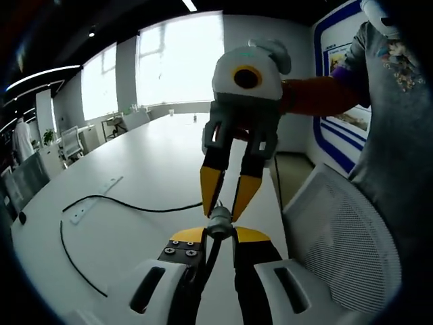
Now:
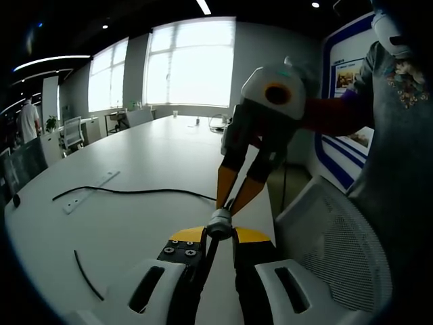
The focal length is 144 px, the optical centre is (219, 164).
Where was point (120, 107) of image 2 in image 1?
[116, 112]
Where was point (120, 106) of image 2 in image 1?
[116, 111]
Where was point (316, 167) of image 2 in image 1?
[317, 154]
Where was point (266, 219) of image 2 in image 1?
[274, 213]
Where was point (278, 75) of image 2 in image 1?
moved
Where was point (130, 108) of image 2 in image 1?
[126, 112]
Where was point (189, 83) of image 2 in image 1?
[182, 81]
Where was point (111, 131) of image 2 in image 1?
[109, 136]
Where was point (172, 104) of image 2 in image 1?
[168, 103]
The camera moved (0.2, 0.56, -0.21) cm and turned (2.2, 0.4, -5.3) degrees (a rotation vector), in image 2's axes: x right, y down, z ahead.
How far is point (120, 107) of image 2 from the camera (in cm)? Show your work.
In image 1: (116, 112)
Lens distortion: too large to triangulate
Depth ≈ 276.8 cm
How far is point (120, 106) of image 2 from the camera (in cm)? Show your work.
In image 1: (116, 111)
Lens distortion: too large to triangulate
Depth ≈ 277.1 cm
